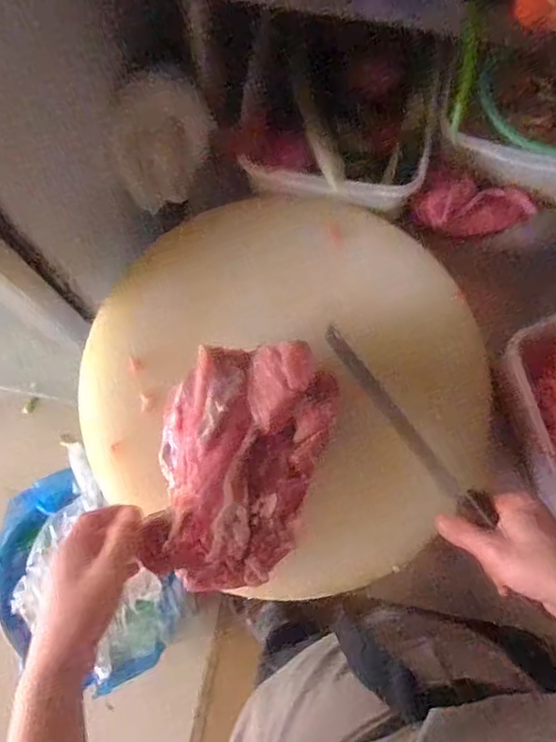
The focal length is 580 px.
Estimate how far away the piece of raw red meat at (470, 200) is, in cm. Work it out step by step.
Opposite edges: (429, 175), (536, 213)
True span ≈ 12.9 cm
Apparent span = √((536 − 429)² + (213 − 175)²) = 114 px
Distance from the camera = focal length × true span ÷ apparent span = 580 × 12.9 ÷ 114 = 65.6 cm
